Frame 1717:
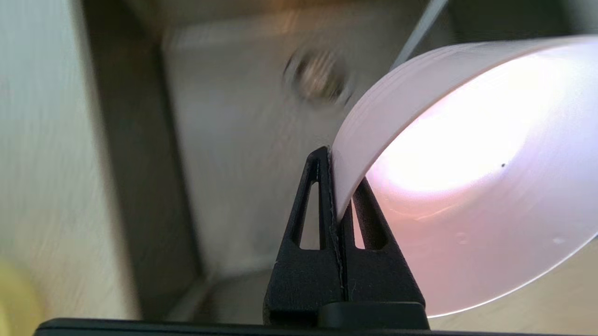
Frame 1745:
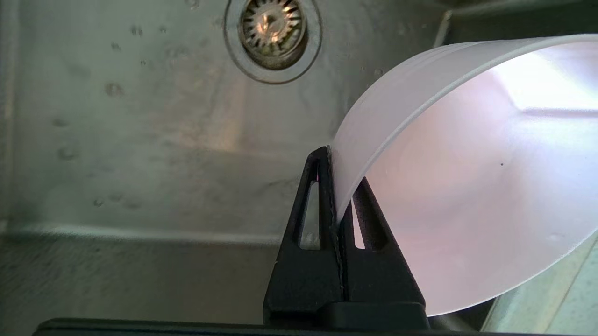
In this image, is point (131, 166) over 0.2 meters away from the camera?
yes
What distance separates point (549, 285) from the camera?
about 0.309 meters
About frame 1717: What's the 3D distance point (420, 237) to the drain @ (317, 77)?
about 0.368 meters
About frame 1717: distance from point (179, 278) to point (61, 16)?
about 0.277 meters
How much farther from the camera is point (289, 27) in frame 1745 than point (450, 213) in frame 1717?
0.160 meters
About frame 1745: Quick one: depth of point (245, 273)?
about 0.350 meters
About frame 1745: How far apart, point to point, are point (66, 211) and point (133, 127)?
about 0.113 meters
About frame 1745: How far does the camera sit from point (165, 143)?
about 0.339 meters
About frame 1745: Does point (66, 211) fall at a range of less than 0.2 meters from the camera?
no
